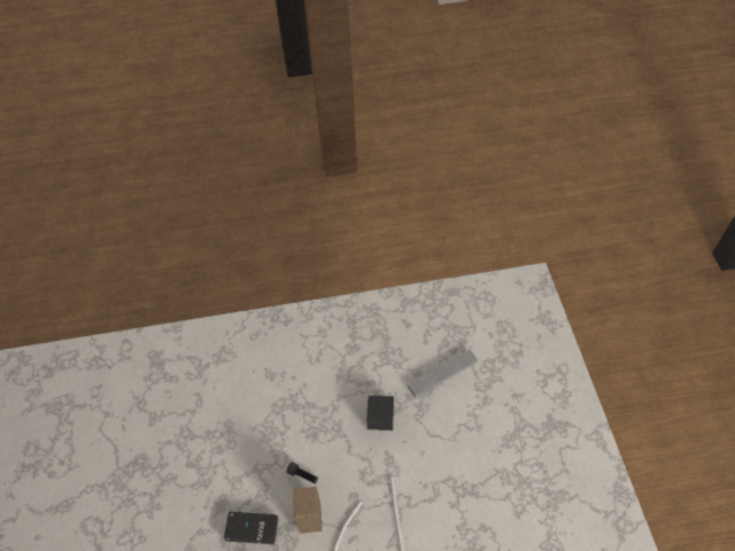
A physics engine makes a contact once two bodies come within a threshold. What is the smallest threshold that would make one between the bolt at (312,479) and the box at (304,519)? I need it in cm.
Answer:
2.8 centimetres
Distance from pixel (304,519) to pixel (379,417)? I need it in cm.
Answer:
19.0 centimetres
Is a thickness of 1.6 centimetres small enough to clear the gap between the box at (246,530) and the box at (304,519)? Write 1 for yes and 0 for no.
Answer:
1
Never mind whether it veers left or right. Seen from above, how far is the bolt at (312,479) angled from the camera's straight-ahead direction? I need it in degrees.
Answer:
61°
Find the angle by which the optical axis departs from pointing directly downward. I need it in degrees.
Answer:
35°
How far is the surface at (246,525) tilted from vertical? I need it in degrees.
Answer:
90°
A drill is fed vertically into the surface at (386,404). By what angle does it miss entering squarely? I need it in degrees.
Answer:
0°
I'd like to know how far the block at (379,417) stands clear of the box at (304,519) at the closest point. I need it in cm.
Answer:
13.3 centimetres
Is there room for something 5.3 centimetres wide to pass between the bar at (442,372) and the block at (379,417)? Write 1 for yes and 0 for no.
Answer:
0
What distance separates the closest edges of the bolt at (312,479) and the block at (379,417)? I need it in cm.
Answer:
10.6 centimetres
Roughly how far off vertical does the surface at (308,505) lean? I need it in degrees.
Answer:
90°
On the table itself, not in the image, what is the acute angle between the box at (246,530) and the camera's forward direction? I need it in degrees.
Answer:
83°
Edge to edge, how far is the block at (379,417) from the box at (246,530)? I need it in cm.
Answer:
18.5 centimetres
